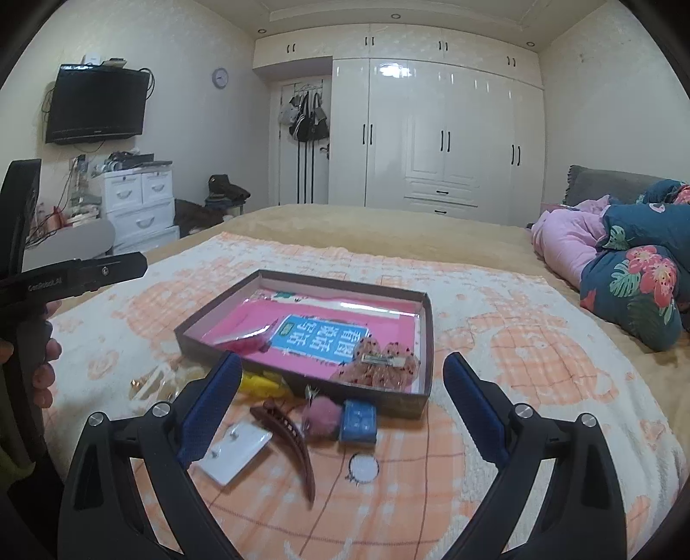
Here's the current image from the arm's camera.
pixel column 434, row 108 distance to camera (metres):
2.2
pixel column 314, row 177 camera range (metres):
3.2
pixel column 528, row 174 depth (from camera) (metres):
2.1
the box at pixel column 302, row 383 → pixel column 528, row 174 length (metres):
3.1
